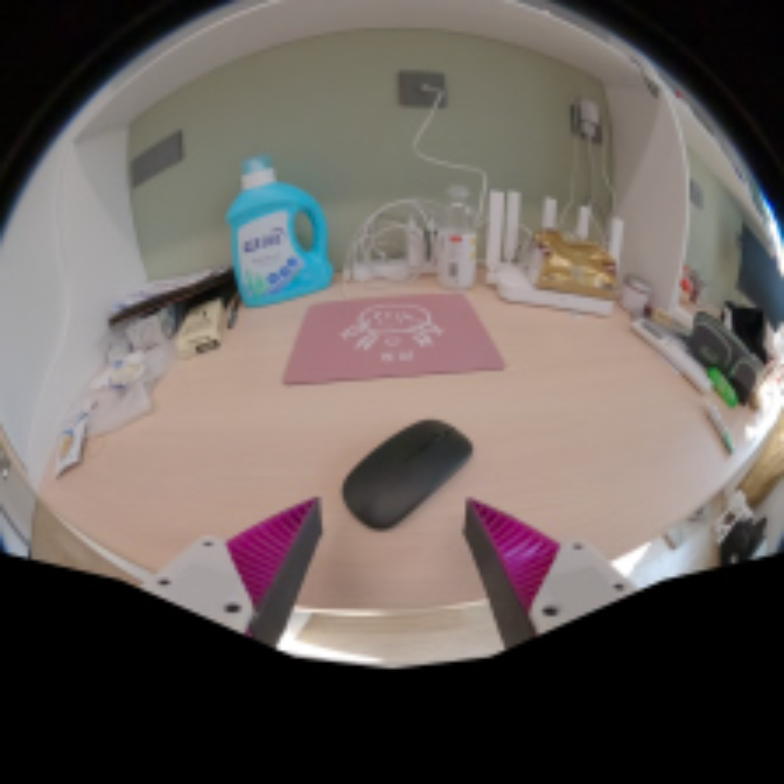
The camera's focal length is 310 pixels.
Which is the smaller object in reality, the small black mouse or the blue bottle? Format: JSON
=> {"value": "small black mouse"}
How do I get the small black mouse at [397, 477] to the location of the blue bottle at [271, 264]? Answer in camera directions: left/right, up/down, forward/back. Answer in inches. Positive means left and up and forward. Format: JSON
=> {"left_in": 8.3, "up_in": 11.0, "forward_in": 9.8}
